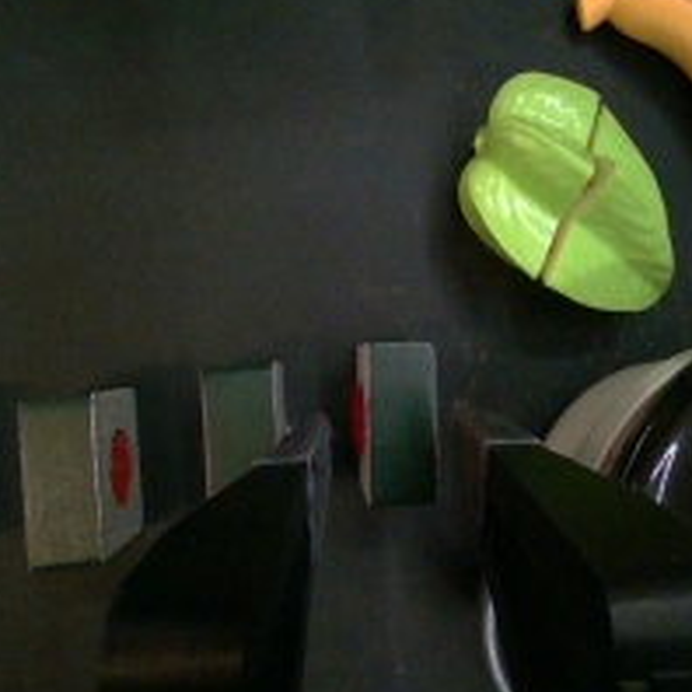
What is the distance between the camera and the point at (435, 525)? Answer: about 8.1 inches
What's the depth to the green fruit seen at (571, 193)? Answer: about 6.7 inches
From the camera, how far is the point at (68, 85)? Answer: about 8.1 inches
6 inches: is the point at (609, 33) farther than that from the camera? Return a boolean. Answer: true
What is the distance between the camera and the point at (581, 389)? Answer: about 8.2 inches
Need depth of the point at (298, 396) from the camera. Answer: about 8.0 inches
